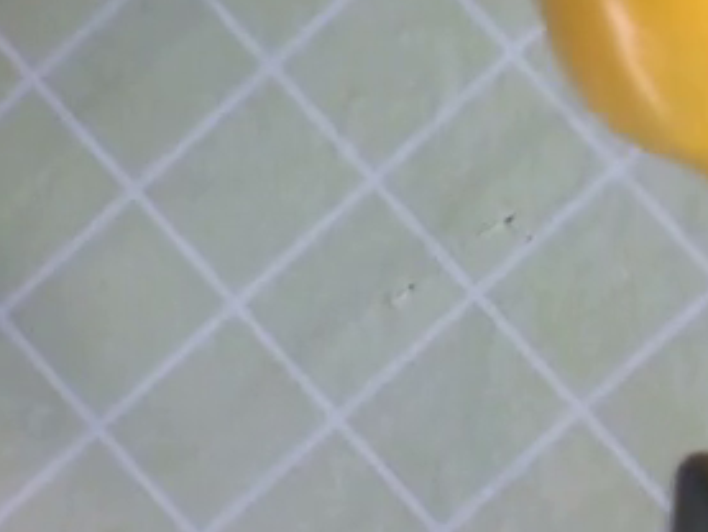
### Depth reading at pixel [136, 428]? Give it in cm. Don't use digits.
Forty-one centimetres

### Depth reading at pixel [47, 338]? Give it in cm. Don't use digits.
Forty-one centimetres

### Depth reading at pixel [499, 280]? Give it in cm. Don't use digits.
Forty-one centimetres

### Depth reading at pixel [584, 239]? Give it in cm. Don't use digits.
Forty-one centimetres

